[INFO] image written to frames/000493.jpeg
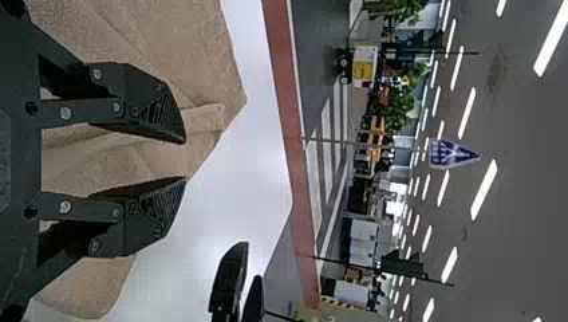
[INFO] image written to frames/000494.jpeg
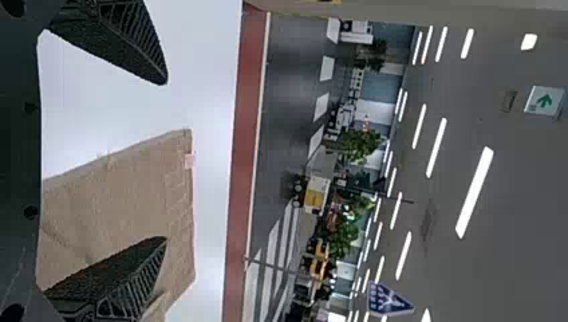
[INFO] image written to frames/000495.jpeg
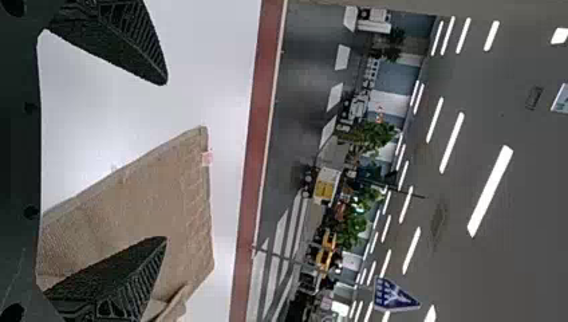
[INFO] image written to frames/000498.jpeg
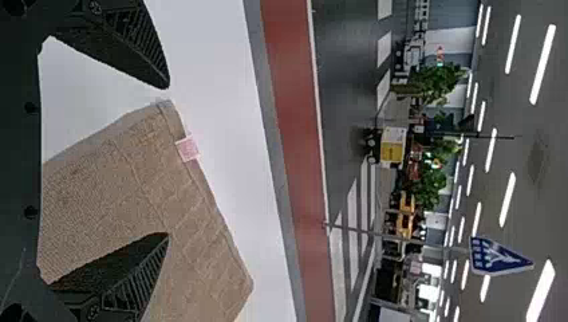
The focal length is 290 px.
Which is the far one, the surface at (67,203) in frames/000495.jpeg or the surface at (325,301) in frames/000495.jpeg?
The surface at (325,301) in frames/000495.jpeg.
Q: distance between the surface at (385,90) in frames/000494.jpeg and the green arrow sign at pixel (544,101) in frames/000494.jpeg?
1202 cm.
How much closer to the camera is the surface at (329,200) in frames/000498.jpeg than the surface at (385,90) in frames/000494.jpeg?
1010 cm.
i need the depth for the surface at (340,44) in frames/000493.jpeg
556 cm.
